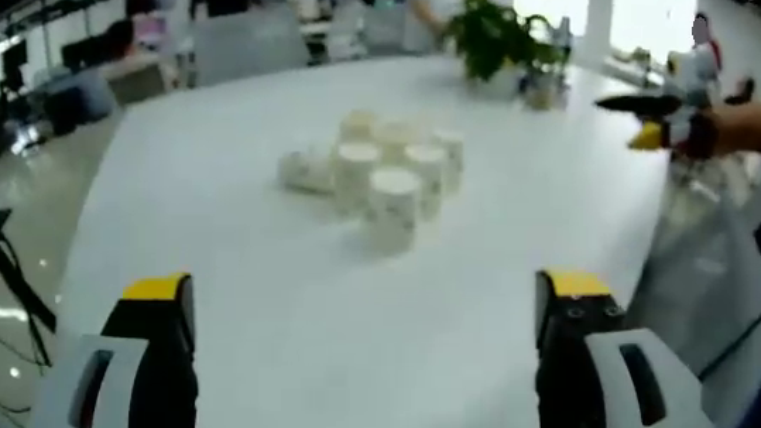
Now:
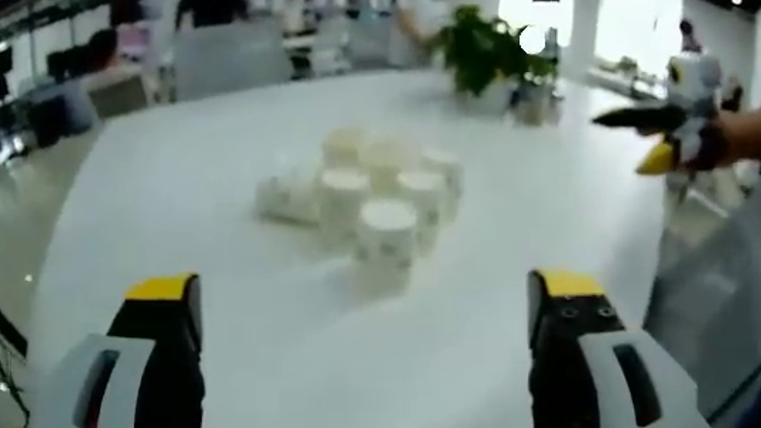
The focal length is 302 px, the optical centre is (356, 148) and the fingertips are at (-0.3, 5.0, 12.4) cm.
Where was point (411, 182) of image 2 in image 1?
[418, 155]
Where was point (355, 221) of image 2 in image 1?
[366, 188]
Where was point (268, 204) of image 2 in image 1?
[289, 176]
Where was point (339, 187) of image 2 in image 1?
[353, 159]
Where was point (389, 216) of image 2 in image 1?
[395, 182]
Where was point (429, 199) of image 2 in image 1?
[434, 171]
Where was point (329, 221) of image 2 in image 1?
[343, 189]
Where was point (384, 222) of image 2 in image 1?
[391, 187]
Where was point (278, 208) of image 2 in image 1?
[298, 180]
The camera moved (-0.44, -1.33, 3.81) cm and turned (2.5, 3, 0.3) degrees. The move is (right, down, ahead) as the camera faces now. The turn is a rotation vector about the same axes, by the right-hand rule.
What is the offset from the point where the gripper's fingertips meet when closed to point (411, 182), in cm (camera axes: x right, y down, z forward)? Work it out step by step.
Same point in image 1: (418, 155)
Lens distortion: too large to triangulate
Depth ~ 31.2 cm
Right of the camera = (x - centre x) * depth / focal length = (411 - 356) * 31.2 / 302 = 5.7 cm
Down from the camera = (y - centre y) * depth / focal length = (182 - 148) * 31.2 / 302 = 3.5 cm
Offset = (right, down, depth) - fingertips = (5.7, 3.5, 31.2) - (-0.3, 5.0, 12.4) = (6.0, -1.5, 18.8) cm
Between the fingers? no
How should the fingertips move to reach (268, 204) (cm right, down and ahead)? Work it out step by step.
Same point in image 1: (289, 176)
Lens distortion: too large to triangulate
Depth ~ 36.7 cm
Right of the camera ~ -11.0 cm
Down from the camera ~ 7.1 cm
Offset = (right, down, depth) - fingertips = (-11.0, 7.1, 36.7) - (-0.3, 5.0, 12.4) = (-10.7, 2.1, 24.3) cm
Between the fingers? no
